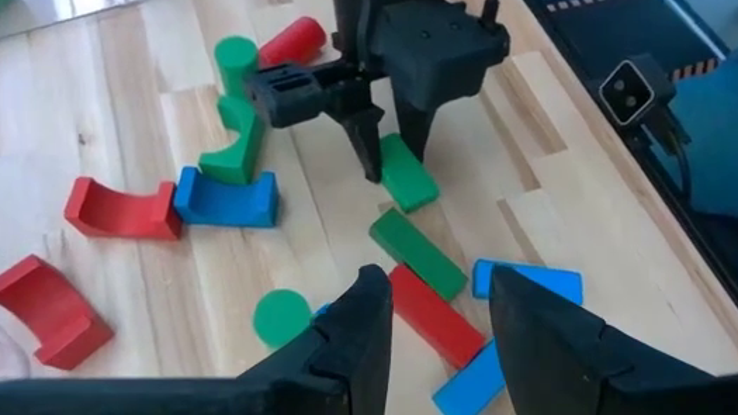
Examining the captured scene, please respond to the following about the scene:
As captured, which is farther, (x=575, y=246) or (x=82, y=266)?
(x=575, y=246)

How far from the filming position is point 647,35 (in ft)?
5.387

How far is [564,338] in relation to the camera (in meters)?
0.068

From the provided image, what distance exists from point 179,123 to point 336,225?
0.489 ft

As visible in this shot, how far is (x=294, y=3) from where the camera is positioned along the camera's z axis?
1.418 feet

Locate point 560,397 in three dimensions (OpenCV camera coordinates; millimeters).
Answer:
(30, 30, 68)

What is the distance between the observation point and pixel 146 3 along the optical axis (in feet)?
1.366

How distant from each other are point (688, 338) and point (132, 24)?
1.670ft

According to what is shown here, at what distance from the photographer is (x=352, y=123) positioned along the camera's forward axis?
298mm

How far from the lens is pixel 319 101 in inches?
10.62

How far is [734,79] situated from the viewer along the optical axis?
69.6 cm

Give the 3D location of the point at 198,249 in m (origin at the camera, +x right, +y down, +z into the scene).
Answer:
(-0.115, 0.029, 0.316)

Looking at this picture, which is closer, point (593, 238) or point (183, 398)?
point (183, 398)

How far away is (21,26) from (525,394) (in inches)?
18.70

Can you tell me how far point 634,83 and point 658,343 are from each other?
0.681 ft

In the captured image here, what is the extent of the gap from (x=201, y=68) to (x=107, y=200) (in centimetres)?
14.0

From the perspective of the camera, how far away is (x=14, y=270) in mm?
269

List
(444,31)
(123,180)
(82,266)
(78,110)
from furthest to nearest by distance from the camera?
(78,110) → (123,180) → (82,266) → (444,31)

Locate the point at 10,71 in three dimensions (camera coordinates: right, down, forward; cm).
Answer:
(-27.8, -10.6, 37.1)

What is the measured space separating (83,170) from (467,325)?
0.290 meters

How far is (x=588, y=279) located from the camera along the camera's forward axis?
0.326m

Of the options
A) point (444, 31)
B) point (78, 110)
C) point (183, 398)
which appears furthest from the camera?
point (78, 110)
